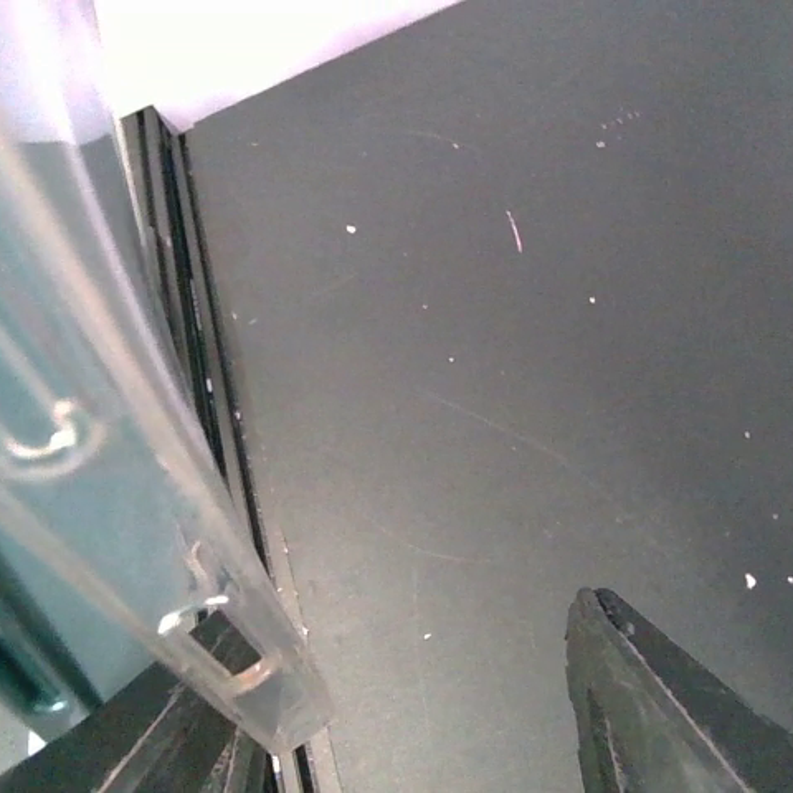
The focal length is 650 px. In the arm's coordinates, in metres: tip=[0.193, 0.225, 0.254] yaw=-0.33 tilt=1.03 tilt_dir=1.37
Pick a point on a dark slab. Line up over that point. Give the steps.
Dark slab: pixel (612, 403)
Going straight down, the gripper lands at: (538, 746)
Gap right in the picture ≈ 0.061 m
Gap up in the picture ≈ 0.176 m
Picture right, in the arm's axes = (cos(yaw), sin(yaw)) = (cos(-0.33), sin(-0.33)) = (0.946, -0.324)
Picture up, in the arm's axes = (-sin(yaw), cos(yaw)) = (0.324, 0.946)
Move = gap right × picture right + gap up × picture up = 0.061 × (0.946, -0.324) + 0.176 × (0.324, 0.946) = (0.115, 0.147) m
Goal = tip + move = (0.193, 0.225) + (0.115, 0.147) = (0.308, 0.372) m
Length of the move = √(0.115² + 0.147²) = 0.187 m
Lined up before the move (within 0.02 m)? 0.187 ≥ 0.02, so no
